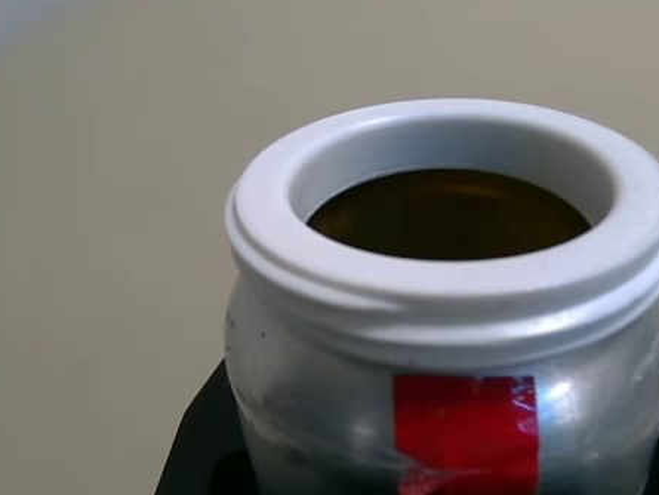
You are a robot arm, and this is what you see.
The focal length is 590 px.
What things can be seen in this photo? A silvery container with a white rim and a red patch, a dark object behind it, and a plain beige surface.
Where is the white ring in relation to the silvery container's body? On top of it
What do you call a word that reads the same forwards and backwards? A palindrome
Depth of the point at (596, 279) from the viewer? about 6.0 cm
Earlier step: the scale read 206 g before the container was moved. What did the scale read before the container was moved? 206 g
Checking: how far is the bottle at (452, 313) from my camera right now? about 6.0 cm
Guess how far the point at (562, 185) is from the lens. about 8.6 cm
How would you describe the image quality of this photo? The photo is somewhat soft and grainy, with bright reflections on the shiny container.
